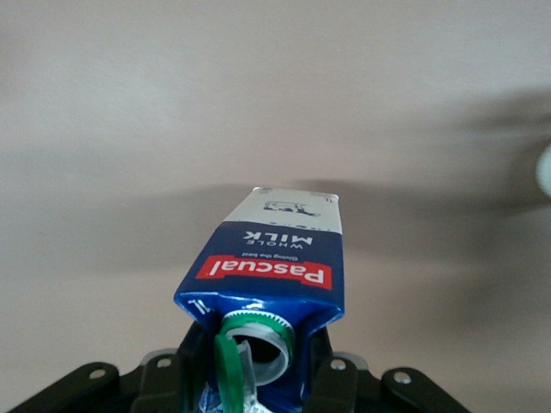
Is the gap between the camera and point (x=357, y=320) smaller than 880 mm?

Yes

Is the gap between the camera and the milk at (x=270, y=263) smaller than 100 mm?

No

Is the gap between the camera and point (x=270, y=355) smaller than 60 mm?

No

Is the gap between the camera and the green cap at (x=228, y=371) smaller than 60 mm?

No

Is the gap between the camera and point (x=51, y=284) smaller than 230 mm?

No

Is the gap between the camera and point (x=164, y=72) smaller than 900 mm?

Yes

